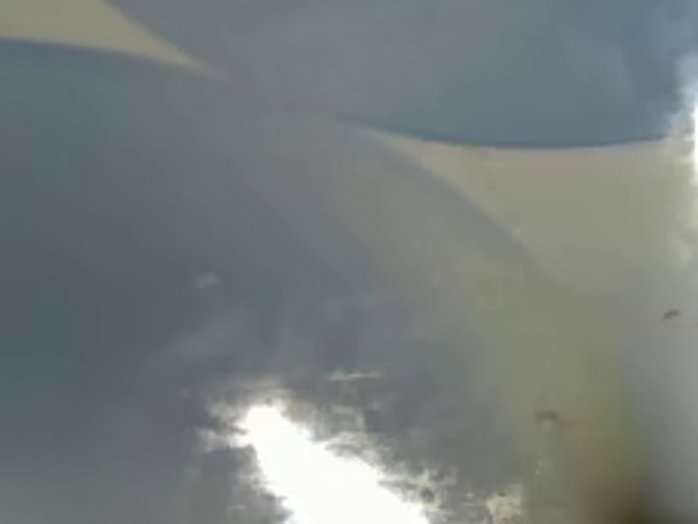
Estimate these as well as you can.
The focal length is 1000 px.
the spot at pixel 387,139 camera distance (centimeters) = 6.5
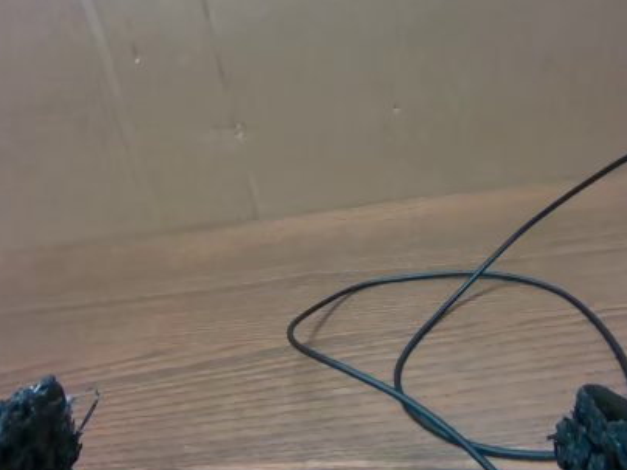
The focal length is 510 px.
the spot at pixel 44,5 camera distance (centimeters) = 57.8
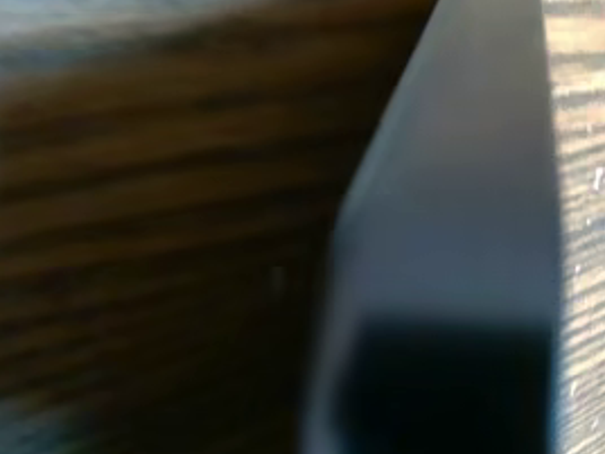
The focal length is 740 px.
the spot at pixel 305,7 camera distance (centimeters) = 7.3
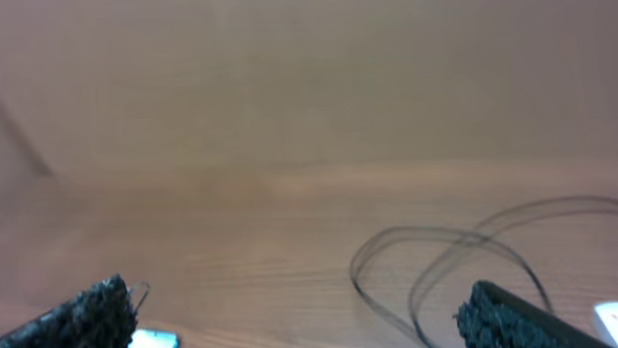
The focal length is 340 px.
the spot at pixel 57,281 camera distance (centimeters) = 60.3
